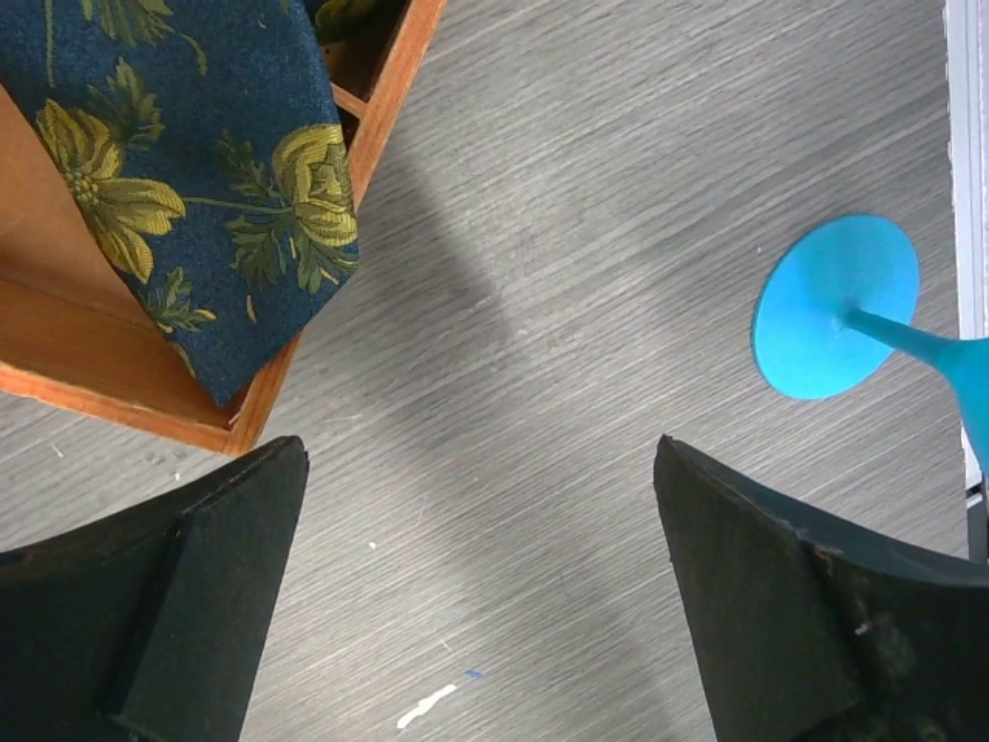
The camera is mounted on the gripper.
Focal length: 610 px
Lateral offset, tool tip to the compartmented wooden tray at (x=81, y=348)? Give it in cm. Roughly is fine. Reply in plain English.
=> The left/right displacement of the compartmented wooden tray at (x=81, y=348) relative to the tool tip is 10 centimeters left.
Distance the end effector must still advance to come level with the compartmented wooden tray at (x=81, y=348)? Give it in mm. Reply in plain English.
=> In the gripper's forward direction, the gap from the tips to the compartmented wooden tray at (x=81, y=348) measures 18 millimeters.
